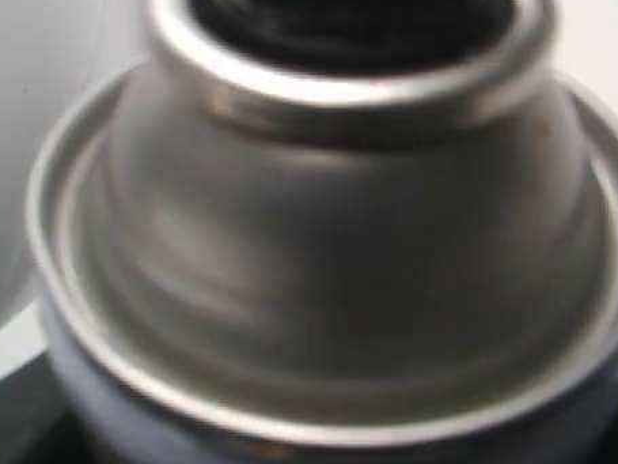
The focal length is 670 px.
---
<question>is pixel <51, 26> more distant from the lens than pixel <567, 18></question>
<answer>Yes.</answer>
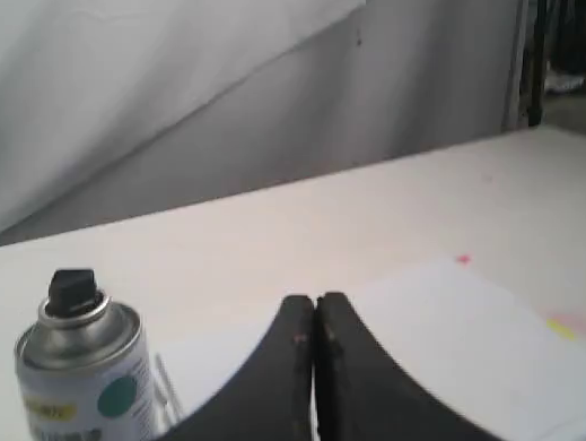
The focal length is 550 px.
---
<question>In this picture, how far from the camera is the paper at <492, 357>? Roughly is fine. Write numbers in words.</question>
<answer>Forty-five centimetres.</answer>
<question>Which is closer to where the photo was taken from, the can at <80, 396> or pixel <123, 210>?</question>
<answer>The can at <80, 396>.</answer>
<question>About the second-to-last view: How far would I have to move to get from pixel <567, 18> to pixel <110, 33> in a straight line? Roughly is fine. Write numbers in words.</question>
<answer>Fifty-five centimetres.</answer>
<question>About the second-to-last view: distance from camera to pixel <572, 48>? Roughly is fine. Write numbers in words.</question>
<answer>Thirty-six centimetres.</answer>
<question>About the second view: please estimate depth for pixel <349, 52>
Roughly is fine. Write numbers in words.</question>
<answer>One hundred nine centimetres.</answer>
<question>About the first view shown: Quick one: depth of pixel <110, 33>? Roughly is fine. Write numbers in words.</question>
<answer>Seventy-six centimetres.</answer>
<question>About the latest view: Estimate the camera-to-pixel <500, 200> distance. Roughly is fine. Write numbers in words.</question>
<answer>Seventy-three centimetres.</answer>
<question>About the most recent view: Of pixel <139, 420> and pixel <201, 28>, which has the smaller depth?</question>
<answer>Pixel <139, 420>.</answer>
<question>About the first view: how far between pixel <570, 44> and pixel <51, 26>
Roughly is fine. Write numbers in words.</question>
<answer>Fifty-eight centimetres.</answer>
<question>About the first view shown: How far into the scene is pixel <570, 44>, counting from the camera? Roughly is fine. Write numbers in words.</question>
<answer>Thirty-six centimetres.</answer>
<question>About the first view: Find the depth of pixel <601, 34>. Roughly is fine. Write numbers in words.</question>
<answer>Thirty-five centimetres.</answer>
